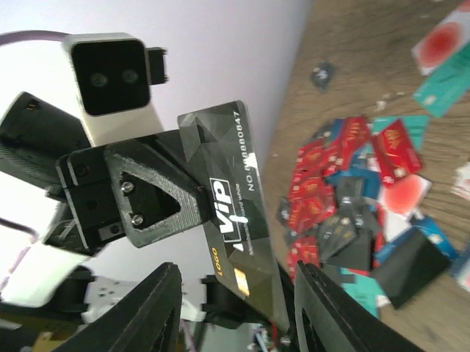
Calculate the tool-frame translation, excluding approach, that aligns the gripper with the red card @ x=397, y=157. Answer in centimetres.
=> Go 20.7 cm right and 6.2 cm down.
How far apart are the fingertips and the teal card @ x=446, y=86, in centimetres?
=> About 36.4 cm straight-line.
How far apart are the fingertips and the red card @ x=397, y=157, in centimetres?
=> About 34.9 cm straight-line.
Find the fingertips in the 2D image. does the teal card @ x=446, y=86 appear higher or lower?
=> The teal card @ x=446, y=86 is higher in the 2D image.
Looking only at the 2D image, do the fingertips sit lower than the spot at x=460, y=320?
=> No.
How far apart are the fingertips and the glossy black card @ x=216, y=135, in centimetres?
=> About 5.3 cm straight-line.
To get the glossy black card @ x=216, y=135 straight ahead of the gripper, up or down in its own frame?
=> It's up in the gripper's frame.
